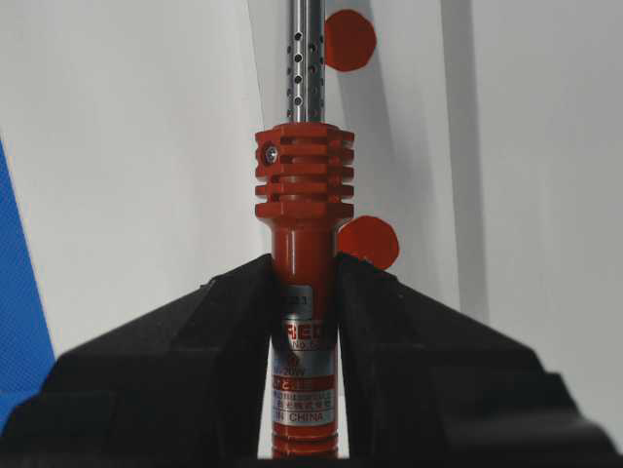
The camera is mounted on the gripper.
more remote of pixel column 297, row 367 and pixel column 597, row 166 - Pixel column 597, row 166
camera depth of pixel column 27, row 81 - 19.9 centimetres
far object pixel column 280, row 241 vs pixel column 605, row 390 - Pixel column 605, row 390
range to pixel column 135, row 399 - 7.5 centimetres
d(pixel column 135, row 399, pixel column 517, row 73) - 16.9 centimetres
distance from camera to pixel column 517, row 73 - 20.1 centimetres
